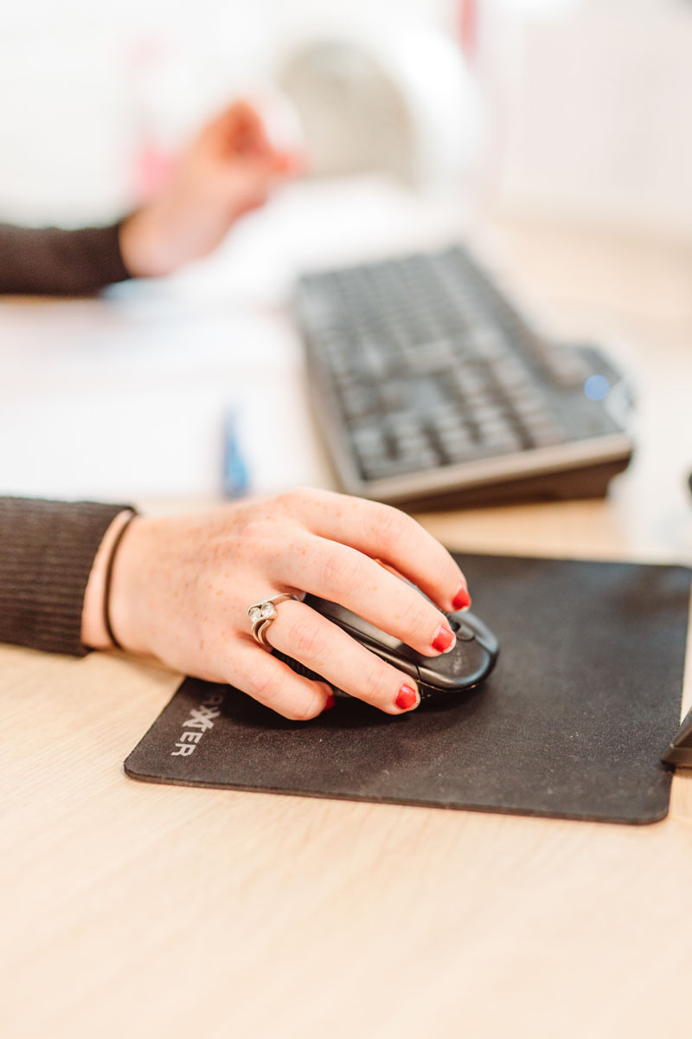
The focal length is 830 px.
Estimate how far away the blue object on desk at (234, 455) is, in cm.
58.4
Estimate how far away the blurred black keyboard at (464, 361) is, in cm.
60.4
